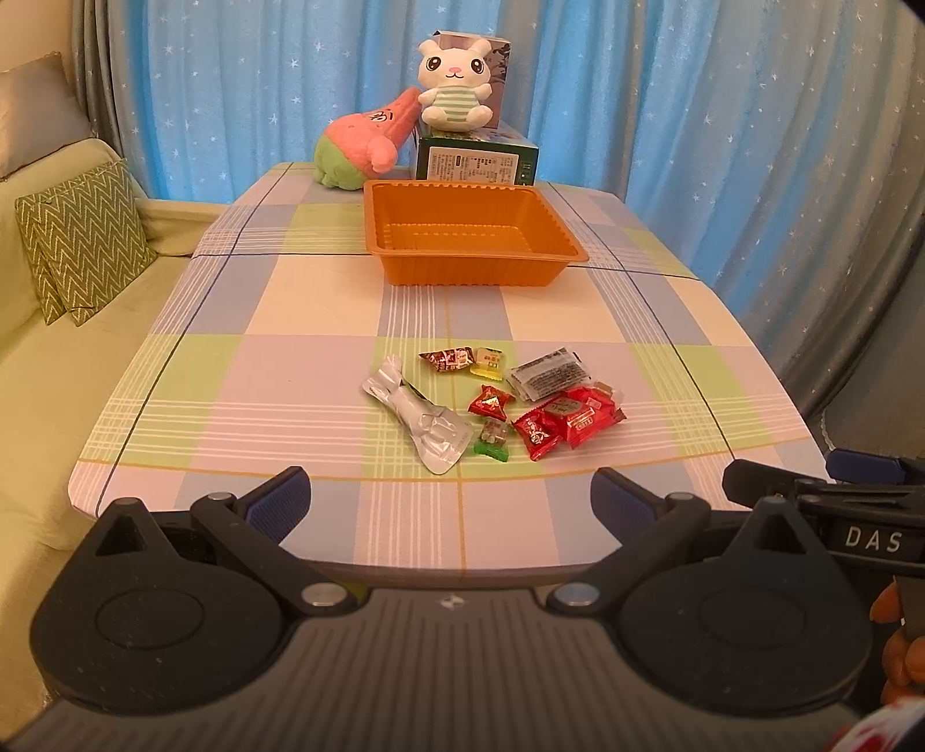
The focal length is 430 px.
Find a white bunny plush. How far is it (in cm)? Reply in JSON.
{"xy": [454, 77], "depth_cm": 59.8}
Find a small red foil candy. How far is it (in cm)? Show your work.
Location: (535, 427)
Endpoints: (526, 413), (548, 451)
Size in the image = sqrt((548 - 526)^2 + (451 - 413)^2) = 44 px
Real size: about 3.8 cm
Depth = focal length * real size / size in the image = 430 * 3.8 / 44 = 37.1 cm
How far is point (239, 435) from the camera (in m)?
0.333
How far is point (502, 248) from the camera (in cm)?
61.4
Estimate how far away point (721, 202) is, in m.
0.900
